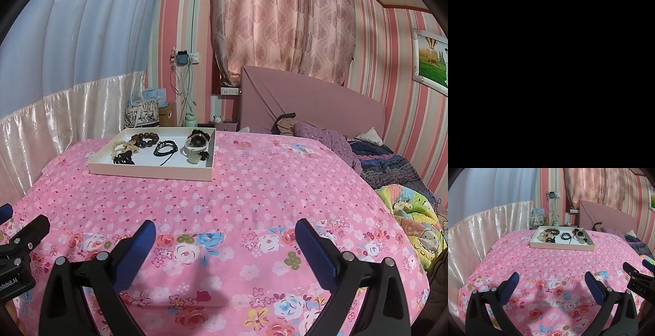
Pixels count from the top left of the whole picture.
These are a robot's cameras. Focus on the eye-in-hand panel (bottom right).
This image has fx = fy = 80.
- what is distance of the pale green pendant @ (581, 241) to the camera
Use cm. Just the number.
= 43.9
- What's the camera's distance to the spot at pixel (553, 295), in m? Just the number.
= 0.207
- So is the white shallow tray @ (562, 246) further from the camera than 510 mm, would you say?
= No
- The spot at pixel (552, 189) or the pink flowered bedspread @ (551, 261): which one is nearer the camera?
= pink flowered bedspread @ (551, 261)
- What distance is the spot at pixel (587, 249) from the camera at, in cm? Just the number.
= 37.7
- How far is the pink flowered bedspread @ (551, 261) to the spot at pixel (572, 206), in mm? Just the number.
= 1295
